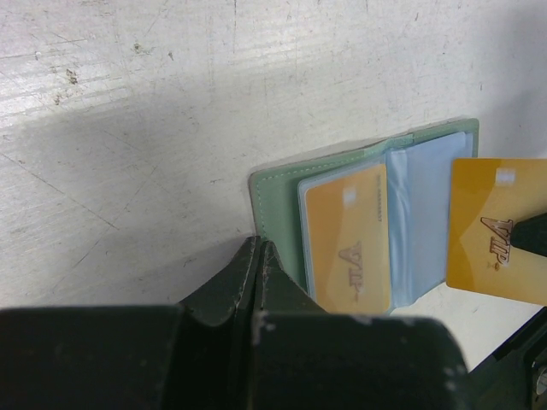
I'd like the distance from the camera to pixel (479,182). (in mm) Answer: 188 mm.
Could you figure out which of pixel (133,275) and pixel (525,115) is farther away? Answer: Pixel (525,115).
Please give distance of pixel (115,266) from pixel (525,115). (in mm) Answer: 285 mm.
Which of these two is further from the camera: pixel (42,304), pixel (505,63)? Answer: Pixel (505,63).
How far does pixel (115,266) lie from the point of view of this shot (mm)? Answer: 126 mm.
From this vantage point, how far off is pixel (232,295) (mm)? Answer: 85 mm.
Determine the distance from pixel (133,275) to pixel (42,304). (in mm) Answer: 31 mm.
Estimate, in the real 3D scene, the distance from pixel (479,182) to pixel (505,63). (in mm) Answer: 95 mm.
